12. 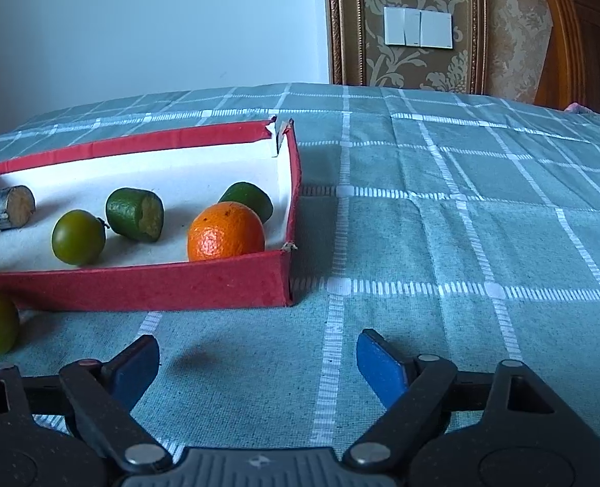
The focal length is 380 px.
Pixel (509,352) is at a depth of 15.3 centimetres.
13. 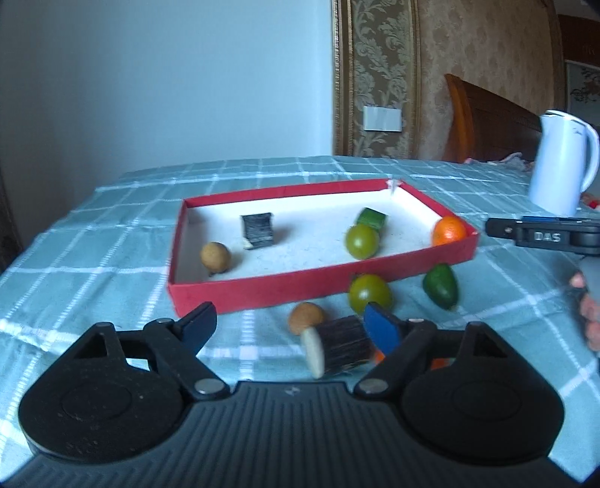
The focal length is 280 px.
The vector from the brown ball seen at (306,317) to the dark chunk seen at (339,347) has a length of 3.8 centimetres.
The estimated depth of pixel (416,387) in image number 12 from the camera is 7.9 centimetres.
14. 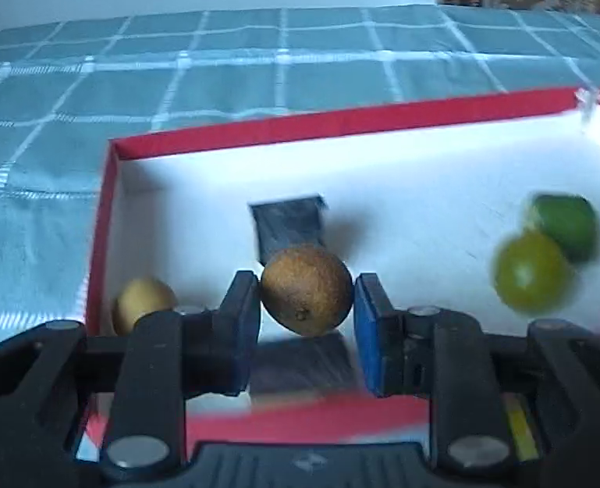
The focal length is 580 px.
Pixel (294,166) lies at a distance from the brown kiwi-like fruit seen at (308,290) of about 17.5 centimetres.
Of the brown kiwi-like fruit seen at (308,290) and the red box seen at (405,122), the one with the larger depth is the red box.
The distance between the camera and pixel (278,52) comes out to 48.3 centimetres.
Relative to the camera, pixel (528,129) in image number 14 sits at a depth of 34.5 centimetres.
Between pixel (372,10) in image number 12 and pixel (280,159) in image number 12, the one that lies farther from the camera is pixel (372,10) in image number 12.
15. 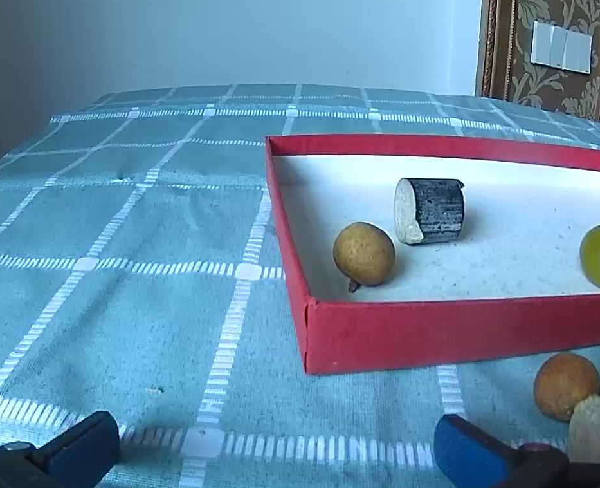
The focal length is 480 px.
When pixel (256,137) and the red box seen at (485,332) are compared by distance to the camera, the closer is the red box seen at (485,332).
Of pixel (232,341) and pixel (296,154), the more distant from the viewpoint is pixel (296,154).
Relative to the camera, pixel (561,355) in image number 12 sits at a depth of 14.7 centimetres.
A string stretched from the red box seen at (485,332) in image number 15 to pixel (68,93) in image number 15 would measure 79.8 centimetres.
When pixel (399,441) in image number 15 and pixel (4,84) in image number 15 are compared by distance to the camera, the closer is pixel (399,441) in image number 15.
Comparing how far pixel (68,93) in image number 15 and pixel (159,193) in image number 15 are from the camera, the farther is pixel (68,93) in image number 15.
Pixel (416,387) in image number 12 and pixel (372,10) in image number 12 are 81.6 centimetres apart.
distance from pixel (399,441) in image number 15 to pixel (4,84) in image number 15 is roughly 85.5 centimetres
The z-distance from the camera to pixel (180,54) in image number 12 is 75.1 centimetres.
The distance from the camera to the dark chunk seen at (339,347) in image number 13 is 14.4 centimetres.
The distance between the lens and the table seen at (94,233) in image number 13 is 32.5 centimetres.
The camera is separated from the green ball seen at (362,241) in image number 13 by 25.5 centimetres.
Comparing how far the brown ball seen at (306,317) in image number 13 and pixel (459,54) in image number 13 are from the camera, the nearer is the brown ball seen at (306,317) in image number 13.
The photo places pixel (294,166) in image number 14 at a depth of 32.0 centimetres.
